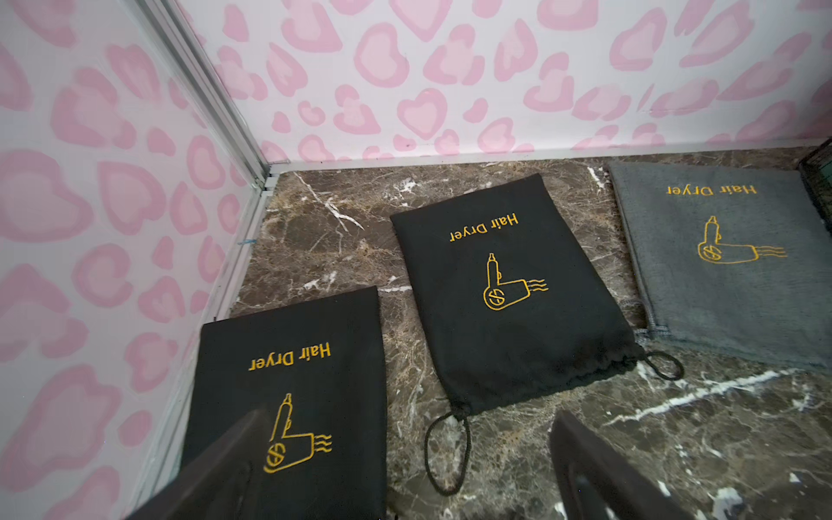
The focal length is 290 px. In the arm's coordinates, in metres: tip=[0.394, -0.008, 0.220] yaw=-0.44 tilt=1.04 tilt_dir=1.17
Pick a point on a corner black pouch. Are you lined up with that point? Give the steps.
Corner black pouch: pixel (292, 382)
Going straight down, the gripper lands at: (422, 445)
Error right in the picture ≈ -0.136 m
Error up in the picture ≈ 0.054 m
Picture right, in the arm's axes = (cos(yaw), sin(yaw)) = (cos(-0.44), sin(-0.44)) = (0.905, -0.426)
Picture up, in the arm's axes = (-sin(yaw), cos(yaw)) = (0.426, 0.905)
Move = error right × picture right + error up × picture up = -0.136 × (0.905, -0.426) + 0.054 × (0.426, 0.905) = (-0.100, 0.107) m
Target = tip + move = (0.394, -0.008) + (-0.100, 0.107) = (0.294, 0.099) m
Distance to move = √((-0.100)² + 0.107²) = 0.146 m
Lined up (within 0.02 m)? 0.146 ≥ 0.02, so no
